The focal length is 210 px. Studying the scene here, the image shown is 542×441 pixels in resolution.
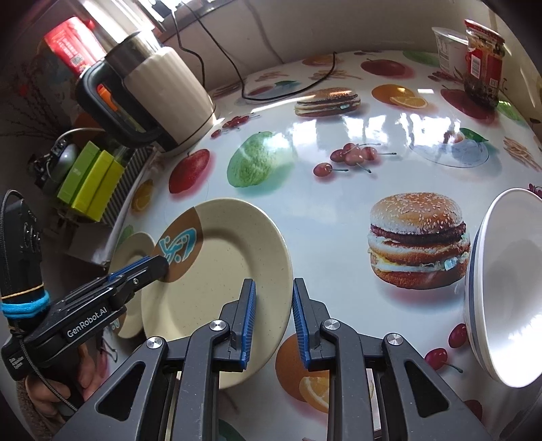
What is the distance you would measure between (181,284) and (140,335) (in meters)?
0.137

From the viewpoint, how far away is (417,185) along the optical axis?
0.493 feet

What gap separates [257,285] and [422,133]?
229 millimetres

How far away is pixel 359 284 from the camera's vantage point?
5.58 inches

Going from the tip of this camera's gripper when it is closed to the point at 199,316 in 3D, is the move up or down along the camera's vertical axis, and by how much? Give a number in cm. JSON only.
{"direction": "down", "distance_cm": 2.8}

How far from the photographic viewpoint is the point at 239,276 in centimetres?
13.9

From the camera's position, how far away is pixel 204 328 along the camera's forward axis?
0.075 metres

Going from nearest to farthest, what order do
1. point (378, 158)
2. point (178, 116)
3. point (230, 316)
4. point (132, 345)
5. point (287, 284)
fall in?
point (230, 316) → point (287, 284) → point (378, 158) → point (132, 345) → point (178, 116)

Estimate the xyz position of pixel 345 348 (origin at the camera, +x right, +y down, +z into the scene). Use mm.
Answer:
(27, 42, 63)

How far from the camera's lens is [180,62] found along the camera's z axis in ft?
0.783

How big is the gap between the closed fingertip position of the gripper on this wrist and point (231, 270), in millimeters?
33

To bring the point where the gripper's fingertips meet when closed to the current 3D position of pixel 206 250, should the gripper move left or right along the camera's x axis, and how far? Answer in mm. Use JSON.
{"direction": "left", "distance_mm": 52}

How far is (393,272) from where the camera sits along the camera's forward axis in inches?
5.28

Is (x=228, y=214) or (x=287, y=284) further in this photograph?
(x=228, y=214)

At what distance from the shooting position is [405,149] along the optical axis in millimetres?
168

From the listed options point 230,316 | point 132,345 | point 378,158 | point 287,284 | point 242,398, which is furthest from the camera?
point 132,345

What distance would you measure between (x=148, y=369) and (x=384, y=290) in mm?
149

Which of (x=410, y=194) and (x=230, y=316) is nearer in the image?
(x=230, y=316)

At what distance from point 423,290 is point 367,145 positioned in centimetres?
15.0

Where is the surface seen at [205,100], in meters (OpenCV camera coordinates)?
(-0.115, -0.231, 0.305)

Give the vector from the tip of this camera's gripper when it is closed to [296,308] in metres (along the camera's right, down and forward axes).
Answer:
(0.012, 0.002, -0.031)

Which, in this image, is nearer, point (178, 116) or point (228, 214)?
point (228, 214)

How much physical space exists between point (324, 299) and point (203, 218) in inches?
4.51

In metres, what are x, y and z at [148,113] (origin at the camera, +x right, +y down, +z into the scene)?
(-0.192, -0.184, 0.247)

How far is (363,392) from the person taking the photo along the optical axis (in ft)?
0.137

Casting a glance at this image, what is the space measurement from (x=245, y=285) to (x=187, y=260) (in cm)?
7.6

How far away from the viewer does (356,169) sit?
0.598 ft
